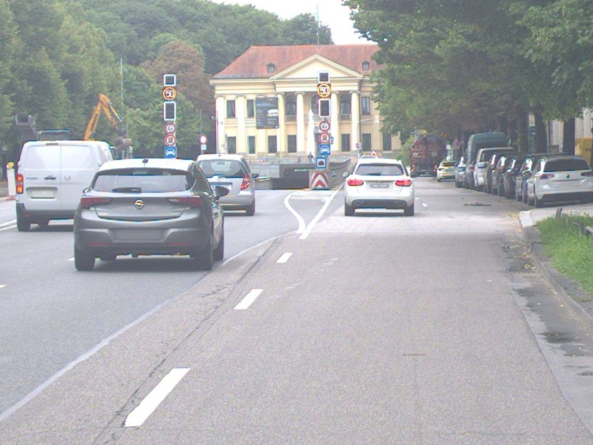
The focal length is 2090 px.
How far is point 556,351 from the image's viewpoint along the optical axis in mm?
16248

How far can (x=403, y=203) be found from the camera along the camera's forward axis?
52.1 metres

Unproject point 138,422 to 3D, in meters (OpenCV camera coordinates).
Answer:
(-0.89, 1.12, 11.93)

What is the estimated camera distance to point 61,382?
14142 mm

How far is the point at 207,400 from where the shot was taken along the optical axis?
13.1 metres

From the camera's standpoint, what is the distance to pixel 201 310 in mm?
20615

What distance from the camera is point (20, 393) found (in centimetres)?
1344

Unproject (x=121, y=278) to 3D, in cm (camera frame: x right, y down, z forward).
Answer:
(-217, 69, 2611)

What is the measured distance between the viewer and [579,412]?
40.2 ft

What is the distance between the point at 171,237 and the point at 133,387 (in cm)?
1251

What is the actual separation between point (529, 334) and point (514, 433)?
6355 millimetres

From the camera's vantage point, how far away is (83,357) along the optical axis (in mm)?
15553

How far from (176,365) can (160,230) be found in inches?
435

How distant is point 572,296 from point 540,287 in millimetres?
1695

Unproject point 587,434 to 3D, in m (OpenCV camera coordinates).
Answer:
(1.57, 1.14, 11.27)

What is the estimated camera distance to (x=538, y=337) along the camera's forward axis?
690 inches
